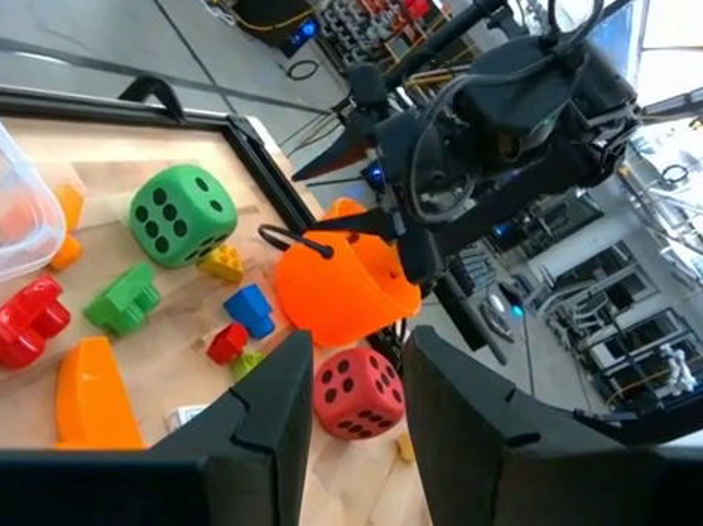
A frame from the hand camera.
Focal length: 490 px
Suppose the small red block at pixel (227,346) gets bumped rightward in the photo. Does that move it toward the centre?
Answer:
yes
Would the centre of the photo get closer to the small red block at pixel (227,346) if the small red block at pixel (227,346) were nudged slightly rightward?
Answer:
yes
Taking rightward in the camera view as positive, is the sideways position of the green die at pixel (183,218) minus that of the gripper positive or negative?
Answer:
negative
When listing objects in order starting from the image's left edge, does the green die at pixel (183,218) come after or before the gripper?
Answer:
before
